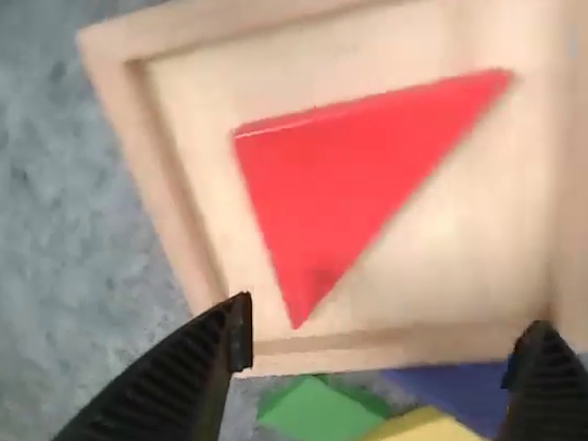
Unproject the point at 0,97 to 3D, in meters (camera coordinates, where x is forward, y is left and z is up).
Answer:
(0.146, 0.087, 0.036)

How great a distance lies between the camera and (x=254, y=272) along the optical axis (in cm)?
16.4

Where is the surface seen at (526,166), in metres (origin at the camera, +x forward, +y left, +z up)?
(0.134, -0.063, 0.015)

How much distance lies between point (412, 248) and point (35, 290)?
0.14 metres

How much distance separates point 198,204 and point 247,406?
93 mm

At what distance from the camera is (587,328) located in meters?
0.16

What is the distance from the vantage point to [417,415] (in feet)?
0.60

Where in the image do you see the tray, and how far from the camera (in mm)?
(152, 156), 145 mm

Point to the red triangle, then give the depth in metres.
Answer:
[347, 179], 0.134 metres

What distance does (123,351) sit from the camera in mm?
195

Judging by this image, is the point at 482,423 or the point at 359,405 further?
the point at 359,405

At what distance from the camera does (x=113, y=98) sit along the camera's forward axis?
136 mm

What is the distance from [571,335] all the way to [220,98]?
0.436 ft

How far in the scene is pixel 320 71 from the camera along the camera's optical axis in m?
0.13

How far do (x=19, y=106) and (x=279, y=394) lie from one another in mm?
133

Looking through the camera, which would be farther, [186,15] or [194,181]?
[194,181]

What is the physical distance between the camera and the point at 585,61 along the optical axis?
11.9 cm

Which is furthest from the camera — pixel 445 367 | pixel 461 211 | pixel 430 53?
pixel 445 367

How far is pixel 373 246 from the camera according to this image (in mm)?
154
